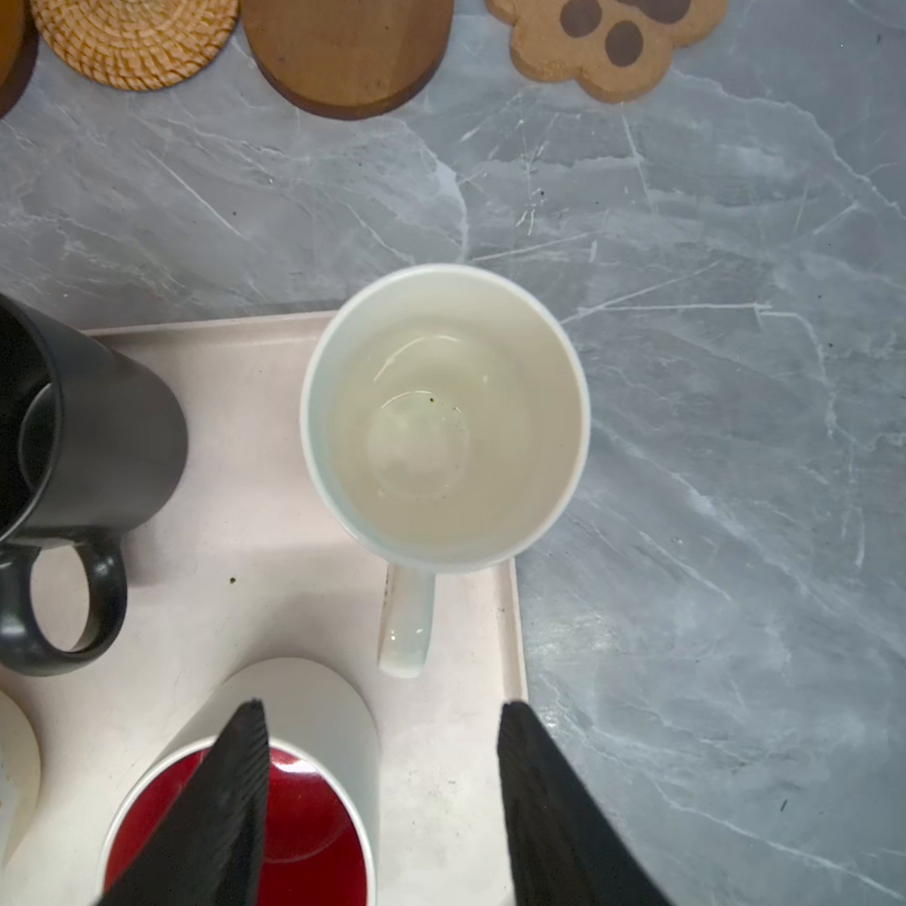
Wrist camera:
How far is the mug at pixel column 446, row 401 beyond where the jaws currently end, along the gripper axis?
~0.166 metres.

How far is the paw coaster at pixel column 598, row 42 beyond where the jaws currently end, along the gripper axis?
~0.262 metres.

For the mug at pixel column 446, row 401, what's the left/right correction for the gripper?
0.023 metres to the right.

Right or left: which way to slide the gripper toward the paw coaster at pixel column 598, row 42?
Right.

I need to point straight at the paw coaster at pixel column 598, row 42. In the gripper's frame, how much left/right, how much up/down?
0.104 metres to the right, then 0.144 metres up.

